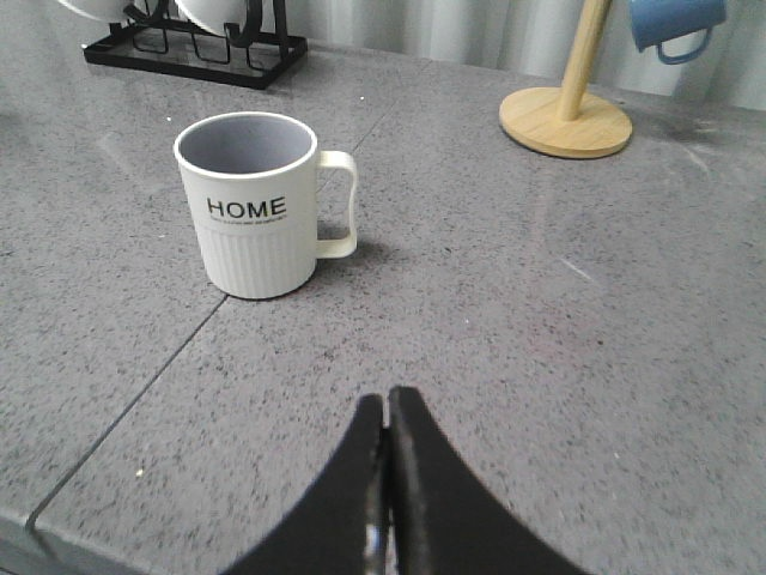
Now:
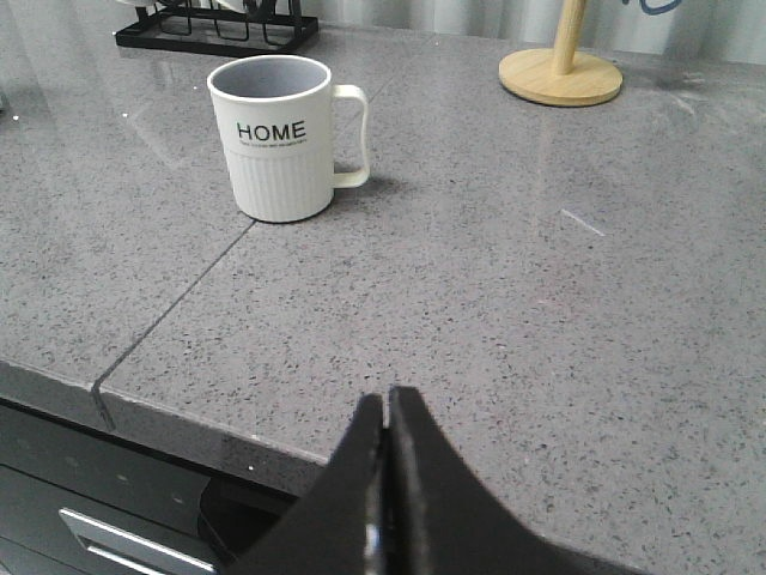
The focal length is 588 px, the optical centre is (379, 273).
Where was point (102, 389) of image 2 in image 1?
[38, 524]
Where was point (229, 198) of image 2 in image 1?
[199, 264]
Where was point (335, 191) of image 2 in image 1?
[319, 261]
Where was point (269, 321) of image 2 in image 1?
[237, 434]
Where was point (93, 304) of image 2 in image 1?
[36, 405]
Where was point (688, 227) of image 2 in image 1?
[707, 318]
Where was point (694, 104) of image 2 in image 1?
[708, 160]
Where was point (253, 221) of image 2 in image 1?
[224, 296]
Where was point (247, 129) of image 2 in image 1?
[218, 206]
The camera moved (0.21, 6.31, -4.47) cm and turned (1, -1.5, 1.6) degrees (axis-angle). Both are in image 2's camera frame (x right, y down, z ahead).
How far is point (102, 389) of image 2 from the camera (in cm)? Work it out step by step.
Match in image 1: (38, 524)
Lens distortion: small
Without the rotation = (38, 524) rotated by (-1, 1.5, -1.6) degrees = (63, 542)
Shift in y = 542 - 389 = 153 px
Pixels from centre = 542 - 273 = 269 px
Depth = (focal length · move down - pixels from centre · move ahead) / shift = (588 · 6.31 - 269 · (-4.47)) / 153 = (3710.28 - (-1202.43)) / 153 = 4912.71 / 153 = 32.1 cm
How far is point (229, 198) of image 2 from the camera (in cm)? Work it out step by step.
Match in image 1: (199, 264)
Lens distortion: small
Without the rotation = (199, 264) rotated by (-1, 1.5, -1.6) degrees = (216, 279)
Shift in y = 279 - 198 = 81 px
Pixels from centre = 279 - 273 = 6 px
Depth = (focal length · move down - pixels from centre · move ahead) / shift = (588 · 6.31 - 6 · (-4.47)) / 81 = (3710.28 - (-26.82)) / 81 = 3737.1 / 81 = 46.1 cm
